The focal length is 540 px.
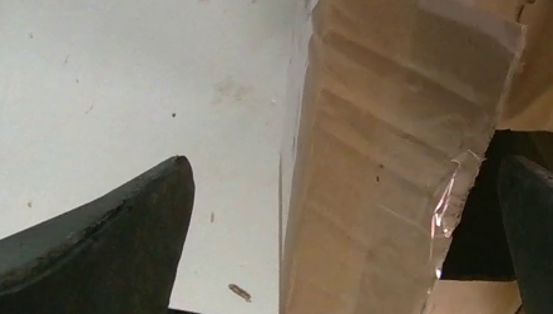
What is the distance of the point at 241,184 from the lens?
0.374 meters

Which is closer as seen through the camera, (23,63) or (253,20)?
(23,63)

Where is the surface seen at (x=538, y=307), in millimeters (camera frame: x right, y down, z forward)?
(56, 32, 112)

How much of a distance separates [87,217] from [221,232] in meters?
0.292

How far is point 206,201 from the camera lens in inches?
14.63

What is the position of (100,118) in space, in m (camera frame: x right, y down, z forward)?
(-0.094, -0.022, 0.310)

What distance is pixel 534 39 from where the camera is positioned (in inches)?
5.22

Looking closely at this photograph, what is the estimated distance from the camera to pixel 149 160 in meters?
0.336

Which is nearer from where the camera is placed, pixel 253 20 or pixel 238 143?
pixel 253 20

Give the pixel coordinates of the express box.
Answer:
(396,113)

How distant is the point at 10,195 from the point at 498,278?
0.841 ft

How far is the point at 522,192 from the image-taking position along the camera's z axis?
12.0cm

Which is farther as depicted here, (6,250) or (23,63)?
(23,63)

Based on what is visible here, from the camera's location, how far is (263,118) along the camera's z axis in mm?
350

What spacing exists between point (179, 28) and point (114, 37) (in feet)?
0.108

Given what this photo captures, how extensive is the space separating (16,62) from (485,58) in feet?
0.789

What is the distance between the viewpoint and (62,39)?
277 millimetres

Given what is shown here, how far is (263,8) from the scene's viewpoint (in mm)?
305
